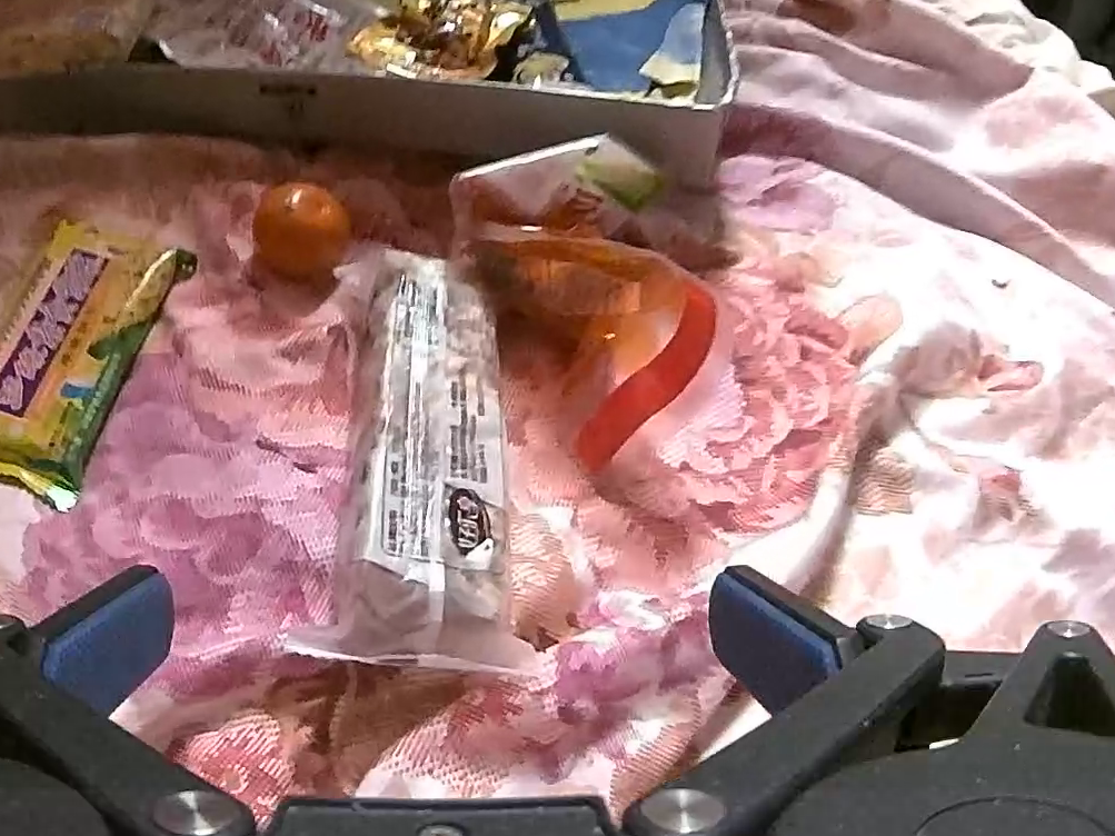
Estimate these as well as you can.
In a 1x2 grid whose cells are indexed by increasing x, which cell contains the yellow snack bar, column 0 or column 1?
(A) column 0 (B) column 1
(A) column 0

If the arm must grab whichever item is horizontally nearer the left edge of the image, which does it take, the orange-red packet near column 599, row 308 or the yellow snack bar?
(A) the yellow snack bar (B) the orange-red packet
(A) the yellow snack bar

